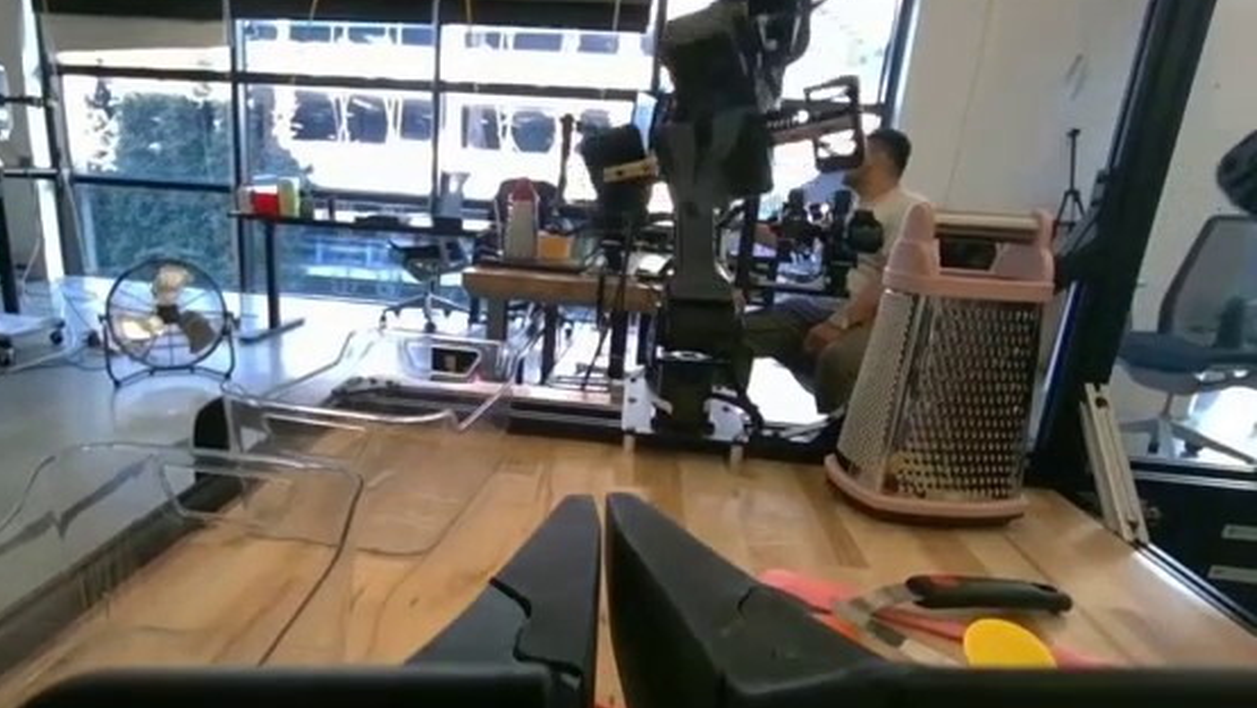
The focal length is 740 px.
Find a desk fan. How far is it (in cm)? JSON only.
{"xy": [164, 321], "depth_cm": 399.4}
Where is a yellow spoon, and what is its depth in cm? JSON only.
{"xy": [1001, 645], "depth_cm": 39.5}
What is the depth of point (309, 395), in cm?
78.3
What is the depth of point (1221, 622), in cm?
49.2
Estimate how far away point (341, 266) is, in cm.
464.5
